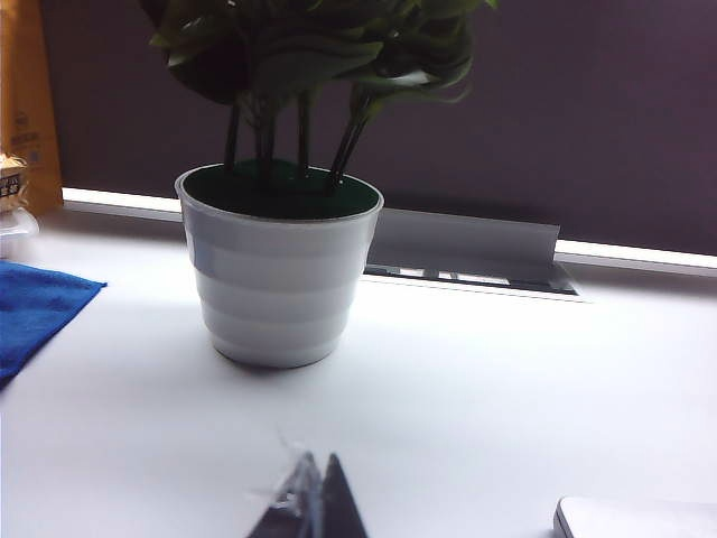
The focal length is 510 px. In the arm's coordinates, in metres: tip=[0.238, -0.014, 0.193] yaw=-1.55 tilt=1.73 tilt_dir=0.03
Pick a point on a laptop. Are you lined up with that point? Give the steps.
Laptop: pixel (639, 517)
Going straight down, the gripper lands: below the image
Error right in the image ≈ 0.174 m
Error up in the image ≈ 0.147 m
Image right, in the arm's axes = (cos(yaw), sin(yaw)) = (cos(-1.55), sin(-1.55)) = (0.021, -1.000)
Image up, in the arm's axes = (-sin(yaw), cos(yaw)) = (1.000, 0.021)
Move = error right · image right + error up · image up = 0.174 · (0.021, -1.000) + 0.147 · (1.000, 0.021) = (0.151, -0.171) m
Target = tip + move = (0.238, -0.014) + (0.151, -0.171) = (0.389, -0.185) m
Length of the move = √(0.151² + (-0.171)²) = 0.228 m
Lined up (within 0.02 m)? 0.228 ≥ 0.02, so no
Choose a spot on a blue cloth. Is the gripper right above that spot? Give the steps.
Blue cloth: pixel (39, 308)
Going straight down, the gripper lands: below the image
Error right in the image ≈ -0.269 m
Error up in the image ≈ 0.332 m
Image right, in the arm's axes = (cos(yaw), sin(yaw)) = (cos(-1.55), sin(-1.55)) = (0.021, -1.000)
Image up, in the arm's axes = (-sin(yaw), cos(yaw)) = (1.000, 0.021)
Move = error right · image right + error up · image up = -0.269 · (0.021, -1.000) + 0.332 · (1.000, 0.021) = (0.326, 0.276) m
Target = tip + move = (0.238, -0.014) + (0.326, 0.276) = (0.564, 0.262) m
Length of the move = √(0.326² + 0.276²) = 0.427 m
Lined up (within 0.02 m)? 0.427 ≥ 0.02, so no
